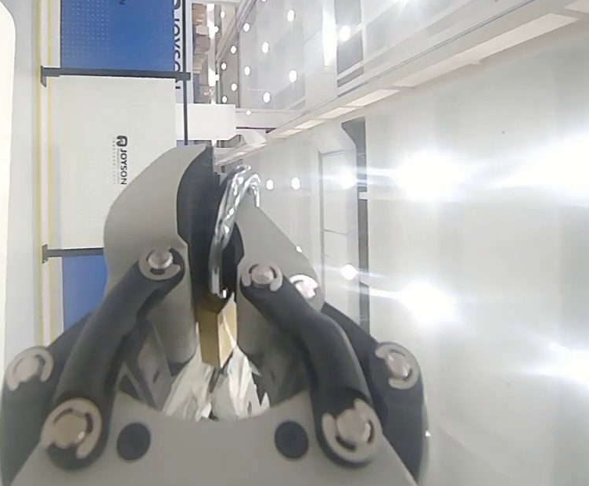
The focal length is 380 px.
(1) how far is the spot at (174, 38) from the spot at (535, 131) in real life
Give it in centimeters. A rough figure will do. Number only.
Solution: 358
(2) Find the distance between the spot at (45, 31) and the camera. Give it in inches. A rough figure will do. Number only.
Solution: 100
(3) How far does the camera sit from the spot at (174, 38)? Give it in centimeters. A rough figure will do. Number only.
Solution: 290
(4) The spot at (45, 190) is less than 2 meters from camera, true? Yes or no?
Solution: No
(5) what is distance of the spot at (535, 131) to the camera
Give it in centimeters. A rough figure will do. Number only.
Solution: 392
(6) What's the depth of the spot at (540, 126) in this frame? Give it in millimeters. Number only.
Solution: 3885
